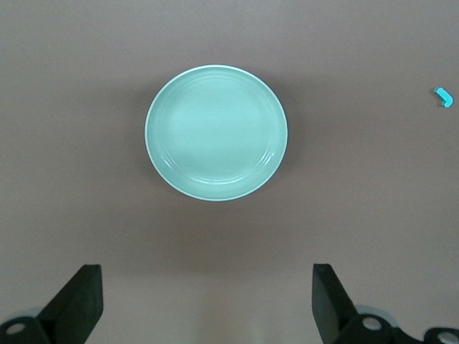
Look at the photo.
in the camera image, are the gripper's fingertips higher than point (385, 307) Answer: Yes.
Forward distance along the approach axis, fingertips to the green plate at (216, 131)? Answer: 353 mm.
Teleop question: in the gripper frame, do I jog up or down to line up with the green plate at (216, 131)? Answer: Up.
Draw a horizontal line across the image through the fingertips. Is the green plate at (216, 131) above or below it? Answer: Above.
